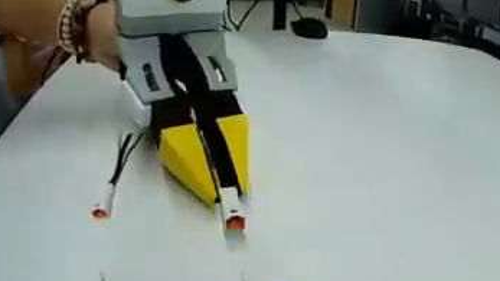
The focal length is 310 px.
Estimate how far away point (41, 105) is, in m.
0.33
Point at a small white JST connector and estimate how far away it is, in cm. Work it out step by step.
Position in the image: (229, 203)
Endpoints: (226, 187), (236, 229)
Size in pixels = √((236 − 226)² + (229 − 187)²) = 43 px
True size ≈ 2.5 cm
Depth = focal length × true size ÷ size in pixels = 310 × 2.5 ÷ 43 = 18.0 cm
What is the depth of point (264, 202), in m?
0.19
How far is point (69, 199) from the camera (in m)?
0.19
